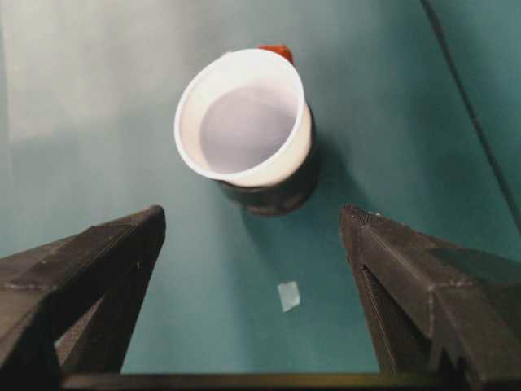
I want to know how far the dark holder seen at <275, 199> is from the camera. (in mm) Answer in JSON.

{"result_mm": 314}

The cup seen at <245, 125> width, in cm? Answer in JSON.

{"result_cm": 9.8}

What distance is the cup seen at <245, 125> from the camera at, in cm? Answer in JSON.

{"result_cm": 32.3}

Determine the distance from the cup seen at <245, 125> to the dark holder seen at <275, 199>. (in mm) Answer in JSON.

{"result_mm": 52}

